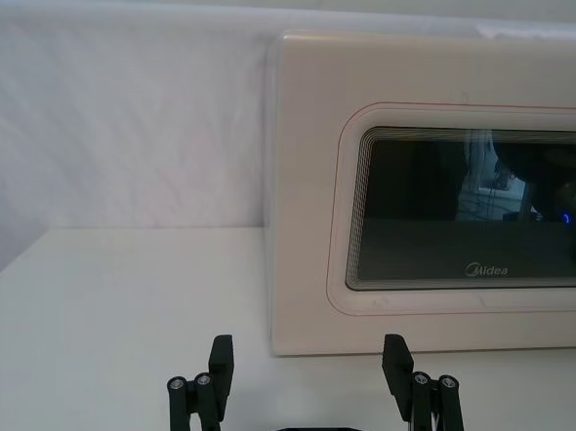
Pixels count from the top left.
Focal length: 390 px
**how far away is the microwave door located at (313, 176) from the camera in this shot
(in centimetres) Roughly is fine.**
25 cm

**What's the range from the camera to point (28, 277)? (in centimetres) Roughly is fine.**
43 cm

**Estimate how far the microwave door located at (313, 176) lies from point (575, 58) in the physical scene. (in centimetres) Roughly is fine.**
17 cm

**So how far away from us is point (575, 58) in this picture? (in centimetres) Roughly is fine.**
23 cm

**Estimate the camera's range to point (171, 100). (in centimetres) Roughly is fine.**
49 cm

